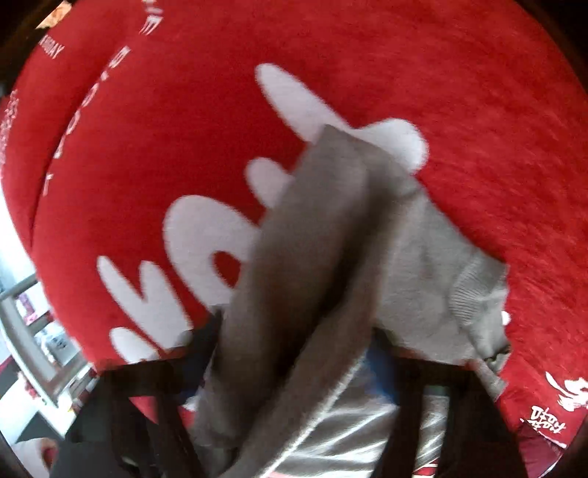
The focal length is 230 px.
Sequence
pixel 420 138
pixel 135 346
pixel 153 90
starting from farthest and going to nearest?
1. pixel 135 346
2. pixel 153 90
3. pixel 420 138

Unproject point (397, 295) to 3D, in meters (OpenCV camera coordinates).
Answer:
(0.064, 0.026, 0.120)

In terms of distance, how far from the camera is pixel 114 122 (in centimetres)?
12.2

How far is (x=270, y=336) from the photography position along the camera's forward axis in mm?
102

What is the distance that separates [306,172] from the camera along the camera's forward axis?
0.357 feet

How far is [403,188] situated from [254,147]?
0.278ft

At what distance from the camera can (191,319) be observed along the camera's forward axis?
0.142m

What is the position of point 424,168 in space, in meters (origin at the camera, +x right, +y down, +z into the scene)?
(0.076, -0.046, 0.104)

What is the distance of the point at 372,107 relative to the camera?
100 millimetres

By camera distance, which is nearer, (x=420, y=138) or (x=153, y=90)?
(x=420, y=138)

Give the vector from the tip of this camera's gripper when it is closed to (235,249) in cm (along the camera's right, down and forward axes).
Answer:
(-3.3, -3.7, 0.3)

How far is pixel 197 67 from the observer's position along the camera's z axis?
4.31 inches

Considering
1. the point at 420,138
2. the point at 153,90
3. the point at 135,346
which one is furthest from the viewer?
the point at 135,346

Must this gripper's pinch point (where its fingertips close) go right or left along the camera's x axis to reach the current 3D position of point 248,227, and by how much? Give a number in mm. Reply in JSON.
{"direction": "left", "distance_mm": 24}

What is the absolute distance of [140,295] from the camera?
0.142 meters

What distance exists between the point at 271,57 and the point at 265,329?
0.156 m

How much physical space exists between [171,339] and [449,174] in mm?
216

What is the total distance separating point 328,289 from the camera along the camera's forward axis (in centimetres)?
11.2

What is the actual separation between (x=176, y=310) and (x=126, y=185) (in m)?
0.099

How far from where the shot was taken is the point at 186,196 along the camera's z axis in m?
0.127

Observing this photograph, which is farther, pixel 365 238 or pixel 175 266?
pixel 175 266

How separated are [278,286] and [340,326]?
3.5 cm

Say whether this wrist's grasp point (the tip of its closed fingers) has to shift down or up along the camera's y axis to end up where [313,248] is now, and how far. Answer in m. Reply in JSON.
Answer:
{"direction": "up", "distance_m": 0.037}

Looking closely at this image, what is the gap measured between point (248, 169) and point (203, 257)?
6.0 centimetres

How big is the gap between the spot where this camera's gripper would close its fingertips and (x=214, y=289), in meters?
0.050

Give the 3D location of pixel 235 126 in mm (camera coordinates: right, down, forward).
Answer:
(-31, -73, 116)

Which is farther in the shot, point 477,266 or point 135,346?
point 135,346
